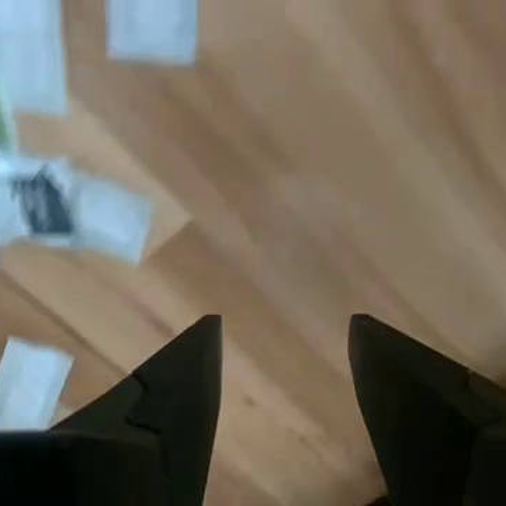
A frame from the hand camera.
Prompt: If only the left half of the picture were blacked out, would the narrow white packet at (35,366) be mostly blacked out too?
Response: yes

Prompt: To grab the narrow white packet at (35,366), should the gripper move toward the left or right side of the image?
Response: left

